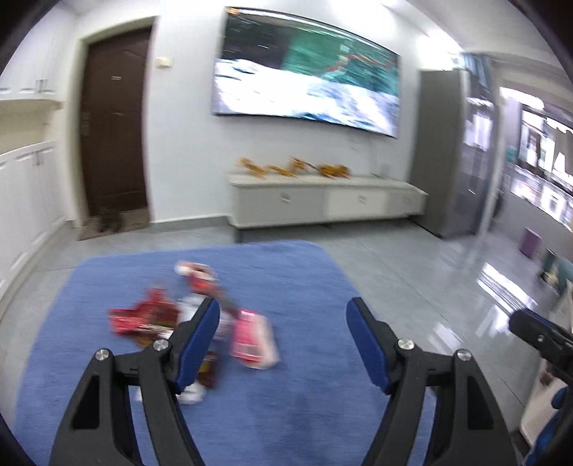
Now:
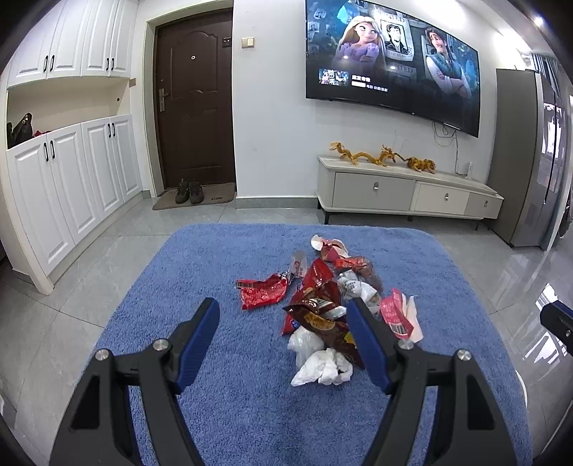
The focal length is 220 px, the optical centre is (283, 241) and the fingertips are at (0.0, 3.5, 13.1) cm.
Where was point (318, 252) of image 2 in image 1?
[183, 277]
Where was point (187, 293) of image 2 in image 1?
[80, 323]
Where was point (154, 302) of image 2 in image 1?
[57, 333]
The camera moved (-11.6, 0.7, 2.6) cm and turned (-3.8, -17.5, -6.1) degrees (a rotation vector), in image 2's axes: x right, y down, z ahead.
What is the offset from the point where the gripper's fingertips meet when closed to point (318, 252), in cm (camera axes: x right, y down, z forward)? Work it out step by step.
In image 1: (183, 277)
Lens distortion: too large to triangulate
Depth ≈ 37.2 cm
Right of the camera = (x − centre x) × depth / focal length = (318 − 283) × 37.2 / 220 = 5.9 cm
Down from the camera = (y − centre y) × depth / focal length = (252 − 241) × 37.2 / 220 = 1.9 cm
From the fingertips = (right, down, depth) − fingertips = (5.9, 1.9, 37.2) − (0.0, 3.5, 13.1) = (5.9, -1.6, 24.1) cm
Between the fingers? no
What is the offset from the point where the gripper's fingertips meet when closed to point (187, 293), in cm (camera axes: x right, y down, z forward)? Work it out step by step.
In image 1: (80, 323)
Lens distortion: too large to triangulate
Depth ≈ 29.1 cm
Right of the camera ≈ -13.9 cm
Down from the camera ≈ 7.5 cm
From the fingertips = (right, down, depth) − fingertips = (-13.9, 7.5, 29.1) − (0.0, 3.5, 13.1) = (-13.9, 4.0, 16.0) cm
Between the fingers? no
